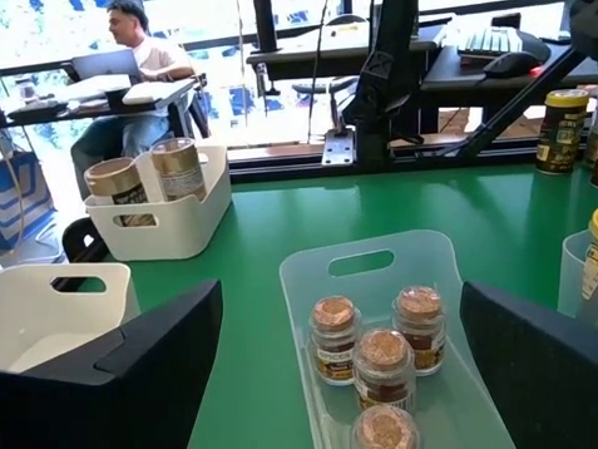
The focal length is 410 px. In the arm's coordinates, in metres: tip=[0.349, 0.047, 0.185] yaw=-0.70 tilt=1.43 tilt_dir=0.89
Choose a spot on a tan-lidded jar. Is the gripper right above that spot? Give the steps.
Tan-lidded jar: pixel (335, 312)
Going straight down, the gripper lands: below the picture
Offset right in the picture ~ 0.003 m
Offset up in the picture ~ 0.139 m
Picture right, in the arm's axes = (cos(yaw), sin(yaw)) = (cos(-0.70), sin(-0.70)) = (0.765, -0.644)
Picture up, in the arm's axes = (-sin(yaw), cos(yaw)) = (0.644, 0.765)
Move = offset right * picture right + offset up * picture up = 0.003 * (0.765, -0.644) + 0.139 * (0.644, 0.765) = (0.092, 0.104) m
Goal = tip + move = (0.349, 0.047) + (0.092, 0.104) = (0.441, 0.151) m
Distance to move = sqrt(0.092**2 + 0.104**2) = 0.139 m
Lined up (within 0.02 m)? 0.139 >= 0.02, so no
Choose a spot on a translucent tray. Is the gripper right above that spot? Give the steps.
Translucent tray: pixel (458, 418)
Going straight down, the gripper lands: below the picture
Offset right in the picture ~ 0.080 m
Offset up in the picture ~ 0.099 m
Picture right, in the arm's axes = (cos(yaw), sin(yaw)) = (cos(-0.70), sin(-0.70)) = (0.765, -0.644)
Picture up, in the arm's axes = (-sin(yaw), cos(yaw)) = (0.644, 0.765)
Move = offset right * picture right + offset up * picture up = 0.080 * (0.765, -0.644) + 0.099 * (0.644, 0.765) = (0.125, 0.024) m
Goal = tip + move = (0.349, 0.047) + (0.125, 0.024) = (0.474, 0.071) m
Distance to move = sqrt(0.125**2 + 0.024**2) = 0.127 m
Lined up (within 0.02 m)? 0.127 >= 0.02, so no
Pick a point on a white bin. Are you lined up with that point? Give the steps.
White bin: pixel (187, 217)
Going straight down, the gripper lands: below the picture
Offset right in the picture ~ -0.150 m
Offset up in the picture ~ 0.332 m
Picture right, in the arm's axes = (cos(yaw), sin(yaw)) = (cos(-0.70), sin(-0.70)) = (0.765, -0.644)
Picture up, in the arm's axes = (-sin(yaw), cos(yaw)) = (0.644, 0.765)
Move = offset right * picture right + offset up * picture up = -0.150 * (0.765, -0.644) + 0.332 * (0.644, 0.765) = (0.099, 0.351) m
Goal = tip + move = (0.349, 0.047) + (0.099, 0.351) = (0.448, 0.398) m
Distance to move = sqrt(0.099**2 + 0.351**2) = 0.365 m
Lined up (within 0.02 m)? 0.365 >= 0.02, so no
